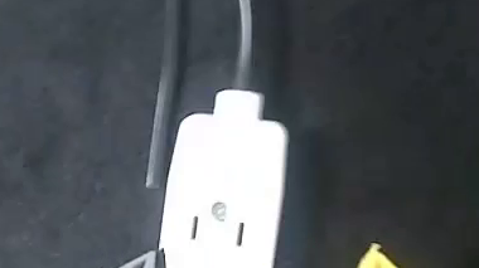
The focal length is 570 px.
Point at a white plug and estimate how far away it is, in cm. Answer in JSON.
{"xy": [225, 193], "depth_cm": 13.7}
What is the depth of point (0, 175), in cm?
18.3
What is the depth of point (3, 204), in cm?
18.2
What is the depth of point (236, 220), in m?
0.136
